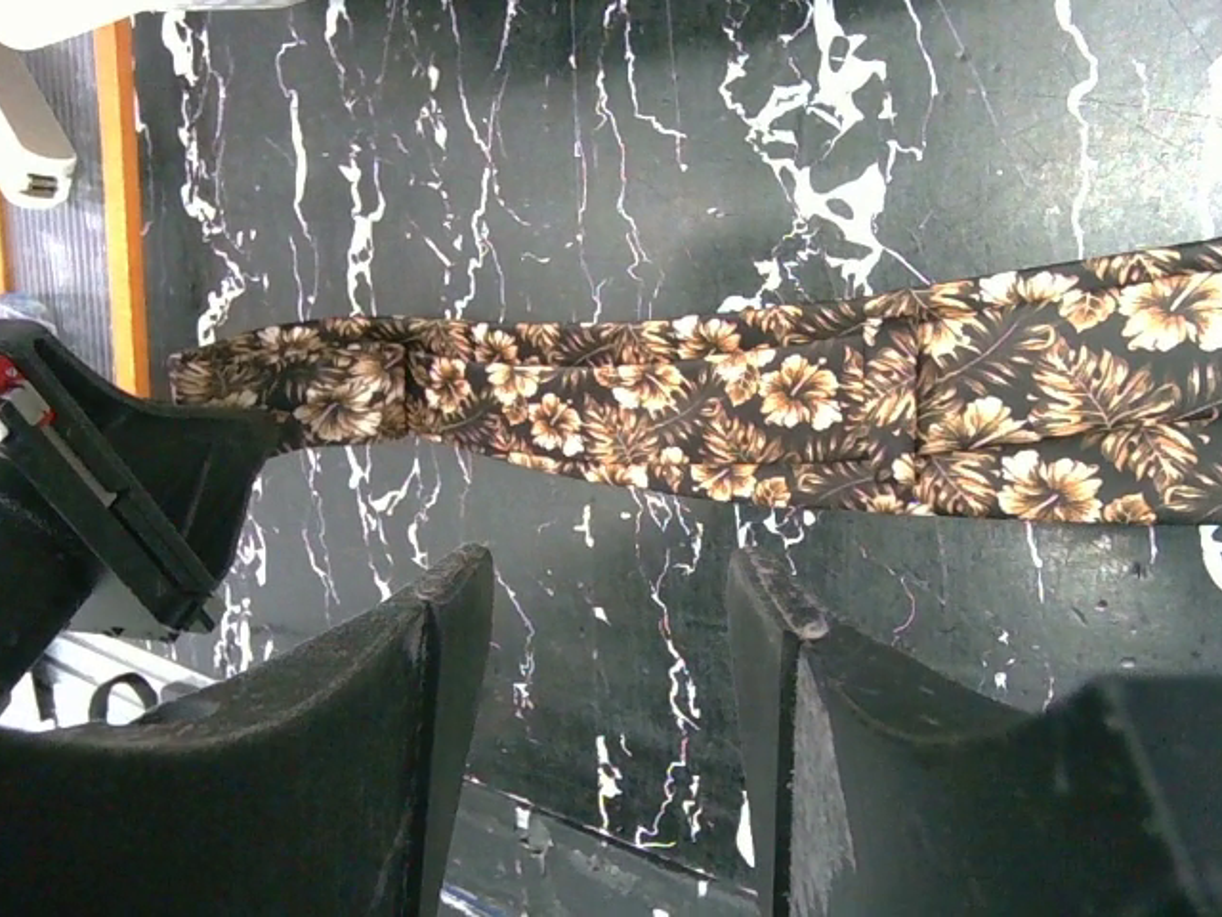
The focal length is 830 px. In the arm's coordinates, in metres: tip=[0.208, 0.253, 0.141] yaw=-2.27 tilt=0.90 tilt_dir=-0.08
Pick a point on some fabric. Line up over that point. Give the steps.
Fabric: at (1211, 381)
Going straight down, the gripper lands at: (849, 468)
Gap right in the image ≈ 0.086 m
Gap up in the image ≈ 0.029 m
Image right, in the arm's axes = (cos(yaw), sin(yaw)) = (cos(-2.27), sin(-2.27)) = (-0.644, -0.765)
Image up, in the arm's axes = (-sin(yaw), cos(yaw)) = (0.765, -0.644)
Move = gap right × image right + gap up × image up = 0.086 × (-0.644, -0.765) + 0.029 × (0.765, -0.644) = (-0.033, -0.084) m
Goal = tip + move = (0.208, 0.253) + (-0.033, -0.084) = (0.175, 0.169) m
Distance to move = √((-0.033)² + (-0.084)²) = 0.090 m
Lined up already (within 0.02 m)? 0.090 ≥ 0.02, so no
